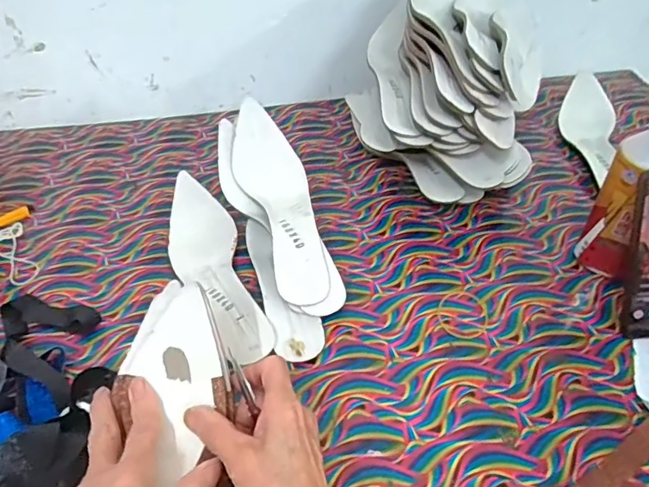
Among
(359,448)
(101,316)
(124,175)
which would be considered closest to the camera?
(359,448)

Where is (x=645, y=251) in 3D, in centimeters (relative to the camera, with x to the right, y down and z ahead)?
(30.1, 0.8, 49.2)

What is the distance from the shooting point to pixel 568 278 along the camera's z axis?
22.63 inches

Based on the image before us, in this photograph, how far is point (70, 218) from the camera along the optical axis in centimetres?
67.2

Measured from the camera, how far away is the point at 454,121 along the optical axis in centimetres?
58.1

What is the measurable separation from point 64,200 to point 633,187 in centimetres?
66.7

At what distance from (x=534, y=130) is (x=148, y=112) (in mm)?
598

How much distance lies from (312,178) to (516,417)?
399 mm

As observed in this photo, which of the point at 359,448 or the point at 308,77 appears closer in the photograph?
the point at 359,448

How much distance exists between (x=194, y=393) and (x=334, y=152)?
455 mm

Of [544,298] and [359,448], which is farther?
[544,298]

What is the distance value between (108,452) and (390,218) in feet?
1.360

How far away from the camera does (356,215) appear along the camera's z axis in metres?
0.658

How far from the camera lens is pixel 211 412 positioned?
0.371 m

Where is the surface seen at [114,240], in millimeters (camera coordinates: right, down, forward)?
(-254, -4, 636)

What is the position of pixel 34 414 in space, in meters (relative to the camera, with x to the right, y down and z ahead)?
(-0.255, 0.150, 0.463)

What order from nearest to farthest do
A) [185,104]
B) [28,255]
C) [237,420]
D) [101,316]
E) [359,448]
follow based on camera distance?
[237,420] → [359,448] → [101,316] → [28,255] → [185,104]

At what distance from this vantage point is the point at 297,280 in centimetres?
53.2

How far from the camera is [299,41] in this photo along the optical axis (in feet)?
2.667

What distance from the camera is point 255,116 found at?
613 millimetres

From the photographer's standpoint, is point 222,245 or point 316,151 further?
point 316,151

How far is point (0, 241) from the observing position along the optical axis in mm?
637

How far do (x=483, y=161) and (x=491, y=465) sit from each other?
0.332 metres
